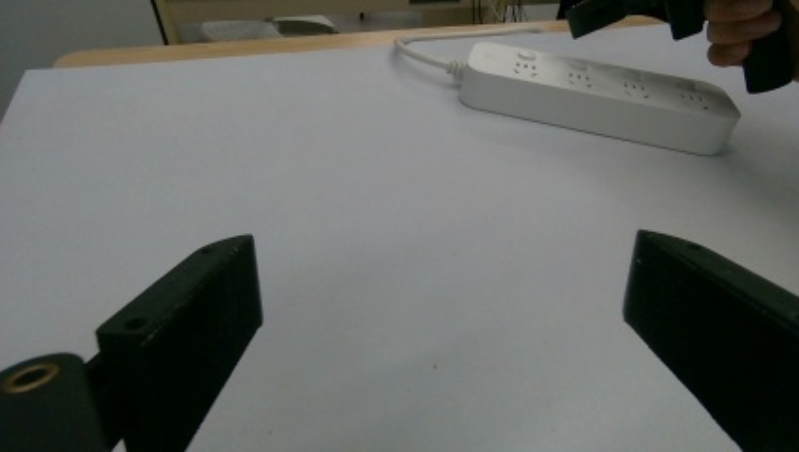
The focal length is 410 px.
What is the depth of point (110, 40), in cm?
114.9
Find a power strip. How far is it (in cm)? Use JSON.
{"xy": [662, 110], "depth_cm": 29.3}
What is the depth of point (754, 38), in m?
0.278
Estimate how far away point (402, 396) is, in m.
0.158
